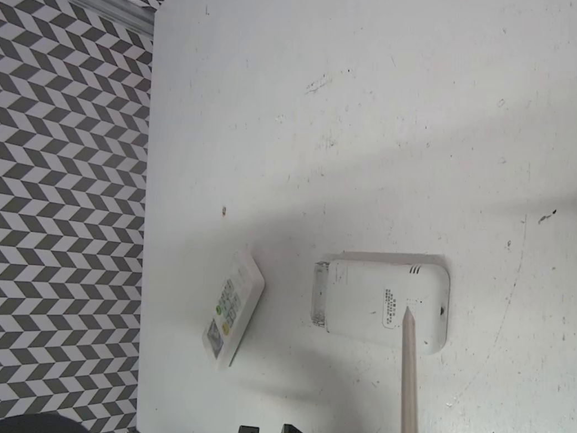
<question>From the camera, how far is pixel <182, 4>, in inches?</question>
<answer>The depth is 28.4 in.</answer>
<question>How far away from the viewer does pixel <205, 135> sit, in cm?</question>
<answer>It's roughly 57.9 cm from the lens.</answer>
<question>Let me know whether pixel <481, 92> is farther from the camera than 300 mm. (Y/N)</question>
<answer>N.</answer>
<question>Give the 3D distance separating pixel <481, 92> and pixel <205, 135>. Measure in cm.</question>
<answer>That's roughly 42.6 cm.</answer>
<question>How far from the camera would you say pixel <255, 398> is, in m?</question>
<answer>Depth: 0.388 m.</answer>
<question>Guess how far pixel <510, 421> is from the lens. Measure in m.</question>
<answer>Maybe 0.163 m.</answer>
